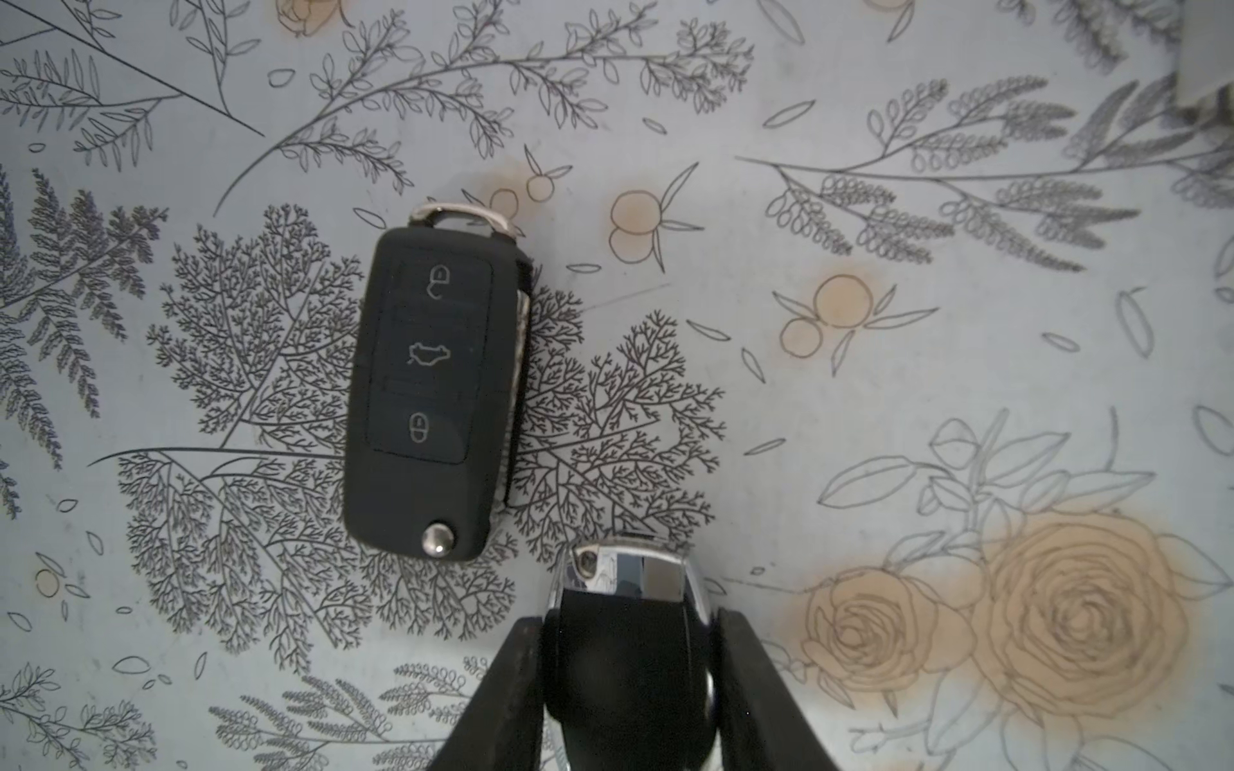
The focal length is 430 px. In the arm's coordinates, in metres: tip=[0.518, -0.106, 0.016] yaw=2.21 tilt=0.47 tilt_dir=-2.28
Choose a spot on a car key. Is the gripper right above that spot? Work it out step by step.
Car key: at (625, 578)
Going straight down, the gripper lands at: (624, 633)
Gap right in the image ≈ 0.001 m
Gap up in the image ≈ 0.015 m
Image right, in the arm's axes = (cos(yaw), sin(yaw)) = (cos(2.21), sin(2.21)) = (-0.597, 0.803)
Image up, in the arm's axes = (-sin(yaw), cos(yaw)) = (-0.803, -0.597)
Move = gap right × image right + gap up × image up = 0.001 × (-0.597, 0.803) + 0.015 × (-0.803, -0.597) = (-0.013, -0.008) m
New position = tip + move = (0.518, -0.106) + (-0.013, -0.008) = (0.505, -0.114) m
Length of the move = √((-0.013)² + (-0.008)²) = 0.015 m
Lined up (within 0.02 m)? 0.015 < 0.02, so yes
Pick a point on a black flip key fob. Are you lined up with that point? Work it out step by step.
Black flip key fob: at (430, 387)
Going straight down, the gripper lands at: (624, 633)
Gap right in the image ≈ -0.035 m
Gap up in the image ≈ 0.051 m
Image right, in the arm's axes = (cos(yaw), sin(yaw)) = (cos(2.21), sin(2.21)) = (-0.597, 0.803)
Image up, in the arm's axes = (-sin(yaw), cos(yaw)) = (-0.803, -0.597)
Move = gap right × image right + gap up × image up = -0.035 × (-0.597, 0.803) + 0.051 × (-0.803, -0.597) = (-0.020, -0.059) m
New position = tip + move = (0.518, -0.106) + (-0.020, -0.059) = (0.498, -0.165) m
Length of the move = √((-0.020)² + (-0.059)²) = 0.062 m
Lined up (within 0.02 m)? 0.062 ≥ 0.02, so no
